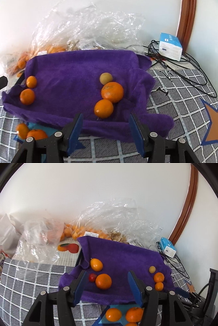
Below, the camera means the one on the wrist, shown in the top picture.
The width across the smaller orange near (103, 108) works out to 3.0 centimetres.
